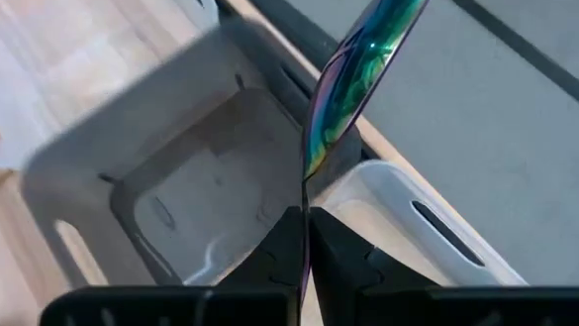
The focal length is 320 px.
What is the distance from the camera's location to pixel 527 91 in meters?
0.31

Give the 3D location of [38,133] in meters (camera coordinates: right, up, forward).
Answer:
(-0.243, 0.029, 0.297)

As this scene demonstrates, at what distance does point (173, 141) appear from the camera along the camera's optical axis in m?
0.29

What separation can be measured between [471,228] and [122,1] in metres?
0.41

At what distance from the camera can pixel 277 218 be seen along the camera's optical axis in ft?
0.89

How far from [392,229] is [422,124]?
0.10 m

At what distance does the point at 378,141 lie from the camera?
0.892ft

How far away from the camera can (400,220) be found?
27.0 centimetres

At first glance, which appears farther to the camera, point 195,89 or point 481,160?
point 481,160

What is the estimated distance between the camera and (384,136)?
0.29 metres

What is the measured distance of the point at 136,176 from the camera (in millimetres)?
281

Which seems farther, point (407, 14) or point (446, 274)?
point (446, 274)

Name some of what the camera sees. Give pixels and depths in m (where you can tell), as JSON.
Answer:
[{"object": "rainbow spoon", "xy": [346, 102], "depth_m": 0.094}, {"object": "stem", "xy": [306, 202]}]

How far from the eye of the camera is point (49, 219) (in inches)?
8.12

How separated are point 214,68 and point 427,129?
194 mm

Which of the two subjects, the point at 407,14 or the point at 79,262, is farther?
the point at 79,262

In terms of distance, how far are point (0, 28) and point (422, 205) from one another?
45.8 cm

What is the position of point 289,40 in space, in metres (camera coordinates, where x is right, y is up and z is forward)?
(0.000, 0.123, 0.321)
